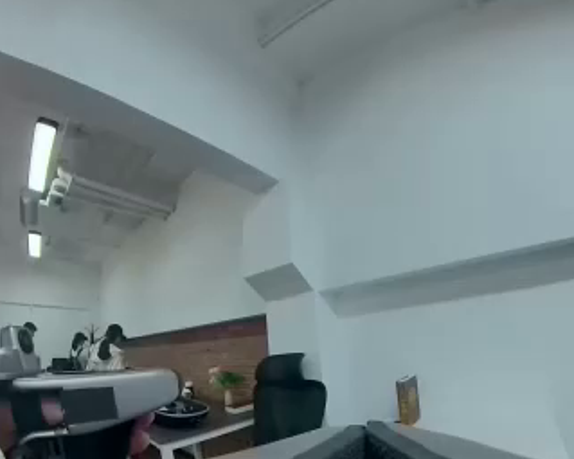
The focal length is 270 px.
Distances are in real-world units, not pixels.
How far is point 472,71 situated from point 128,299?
4.432m

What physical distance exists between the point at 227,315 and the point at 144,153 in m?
1.965

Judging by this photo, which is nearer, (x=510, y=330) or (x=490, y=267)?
(x=510, y=330)

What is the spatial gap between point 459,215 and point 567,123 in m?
0.666

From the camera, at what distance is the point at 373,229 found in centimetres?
129.3

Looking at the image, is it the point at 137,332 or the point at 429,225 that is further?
the point at 137,332

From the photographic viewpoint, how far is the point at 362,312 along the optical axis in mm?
1358

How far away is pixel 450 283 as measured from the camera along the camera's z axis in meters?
1.072

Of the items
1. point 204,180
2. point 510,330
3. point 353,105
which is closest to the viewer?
point 510,330

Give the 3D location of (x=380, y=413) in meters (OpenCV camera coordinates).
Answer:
(0.435, 0.935, 1.125)

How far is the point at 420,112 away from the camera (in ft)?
4.278

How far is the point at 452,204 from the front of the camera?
1.047 m

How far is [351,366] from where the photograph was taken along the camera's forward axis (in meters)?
1.316

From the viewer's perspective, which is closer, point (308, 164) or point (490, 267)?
point (490, 267)

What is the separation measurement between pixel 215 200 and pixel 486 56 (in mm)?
2286

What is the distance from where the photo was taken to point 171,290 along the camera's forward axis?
2744 mm

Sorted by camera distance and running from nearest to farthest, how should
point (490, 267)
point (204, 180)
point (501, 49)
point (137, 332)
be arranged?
point (490, 267)
point (501, 49)
point (204, 180)
point (137, 332)

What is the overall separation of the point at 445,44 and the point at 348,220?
122.1cm

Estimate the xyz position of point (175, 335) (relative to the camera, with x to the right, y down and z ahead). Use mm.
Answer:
(-1205, 1041, 2746)

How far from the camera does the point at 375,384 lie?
3.913 ft

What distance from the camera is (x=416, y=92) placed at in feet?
4.463

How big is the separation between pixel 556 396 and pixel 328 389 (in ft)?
3.558

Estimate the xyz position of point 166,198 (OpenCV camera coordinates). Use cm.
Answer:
(-139.5, -37.5, 327.2)
